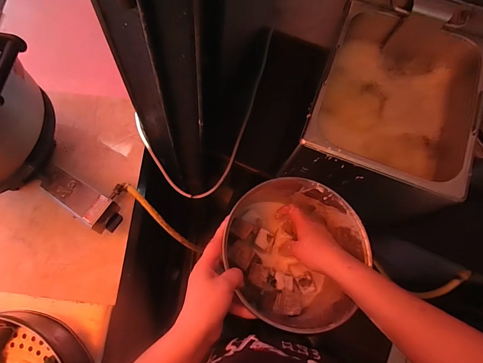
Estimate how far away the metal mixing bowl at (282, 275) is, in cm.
47.3
